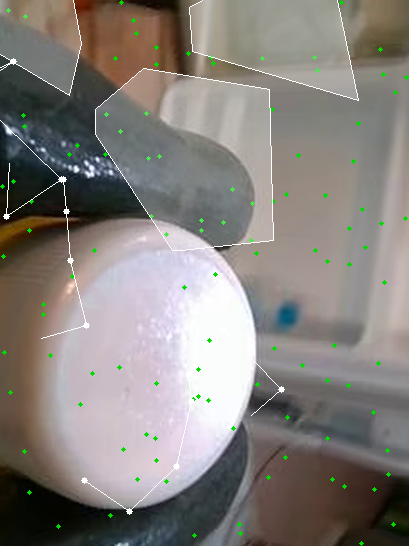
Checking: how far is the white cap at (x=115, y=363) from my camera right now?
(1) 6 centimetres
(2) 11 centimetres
1
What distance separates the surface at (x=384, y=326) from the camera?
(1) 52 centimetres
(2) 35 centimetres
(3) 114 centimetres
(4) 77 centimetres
4
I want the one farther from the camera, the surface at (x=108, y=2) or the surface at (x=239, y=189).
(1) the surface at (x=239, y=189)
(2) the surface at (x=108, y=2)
2
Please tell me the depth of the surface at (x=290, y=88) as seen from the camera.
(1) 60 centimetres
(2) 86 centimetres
2
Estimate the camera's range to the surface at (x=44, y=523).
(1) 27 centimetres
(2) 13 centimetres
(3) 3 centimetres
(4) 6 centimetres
4
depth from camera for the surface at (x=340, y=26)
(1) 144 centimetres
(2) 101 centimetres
2
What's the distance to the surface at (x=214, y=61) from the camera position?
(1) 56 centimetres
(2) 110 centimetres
2
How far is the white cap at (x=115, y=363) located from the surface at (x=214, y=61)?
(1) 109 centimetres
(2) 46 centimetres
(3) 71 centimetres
1
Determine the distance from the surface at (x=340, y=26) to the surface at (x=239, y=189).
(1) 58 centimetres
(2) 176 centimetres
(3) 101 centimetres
3
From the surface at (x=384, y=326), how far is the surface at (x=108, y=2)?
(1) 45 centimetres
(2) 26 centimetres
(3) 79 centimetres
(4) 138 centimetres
3
